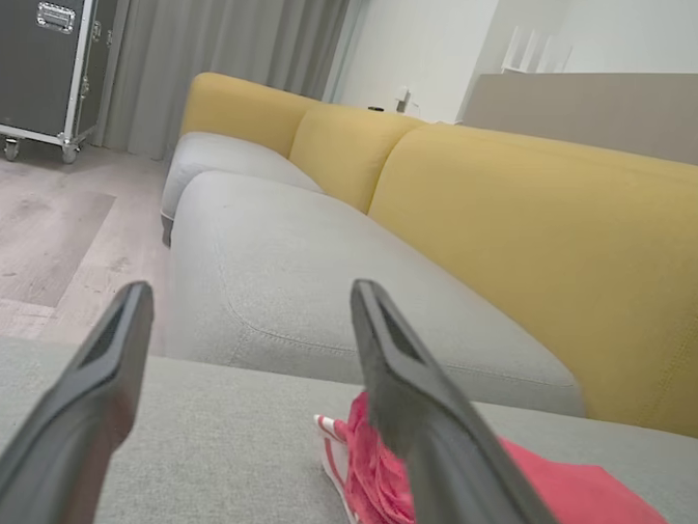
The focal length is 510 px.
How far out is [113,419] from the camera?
7.1 centimetres

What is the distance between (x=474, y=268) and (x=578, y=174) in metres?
0.274

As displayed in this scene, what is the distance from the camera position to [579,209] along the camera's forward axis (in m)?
0.961

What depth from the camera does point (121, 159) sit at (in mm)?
2970

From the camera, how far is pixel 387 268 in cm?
92.2

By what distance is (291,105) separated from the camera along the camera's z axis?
107.47 inches

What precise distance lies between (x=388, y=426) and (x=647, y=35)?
1912mm

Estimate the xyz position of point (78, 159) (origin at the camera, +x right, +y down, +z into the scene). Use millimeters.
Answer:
(-1507, -580, 2609)

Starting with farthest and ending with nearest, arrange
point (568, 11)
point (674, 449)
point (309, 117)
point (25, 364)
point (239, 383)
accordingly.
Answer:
point (309, 117), point (568, 11), point (674, 449), point (239, 383), point (25, 364)

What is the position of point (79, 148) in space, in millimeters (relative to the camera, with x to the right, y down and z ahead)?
(-1522, -648, 2646)

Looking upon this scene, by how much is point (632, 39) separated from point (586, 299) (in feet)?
3.873

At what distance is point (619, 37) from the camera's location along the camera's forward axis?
1.743 m

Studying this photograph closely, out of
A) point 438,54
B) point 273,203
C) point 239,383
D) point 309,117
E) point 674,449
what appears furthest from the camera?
point 309,117

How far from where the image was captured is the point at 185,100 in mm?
3295

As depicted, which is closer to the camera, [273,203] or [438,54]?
[273,203]

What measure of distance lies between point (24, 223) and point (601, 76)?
5.685ft

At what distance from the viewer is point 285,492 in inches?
11.34

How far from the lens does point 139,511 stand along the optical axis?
237 mm

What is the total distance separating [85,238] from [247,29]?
7.558ft

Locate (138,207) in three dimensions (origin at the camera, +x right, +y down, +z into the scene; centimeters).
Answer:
(-92.4, -24.4, 211.2)

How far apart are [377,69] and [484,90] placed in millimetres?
1067

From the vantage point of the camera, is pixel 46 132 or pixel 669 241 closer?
pixel 669 241

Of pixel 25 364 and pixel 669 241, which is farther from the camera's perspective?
pixel 669 241
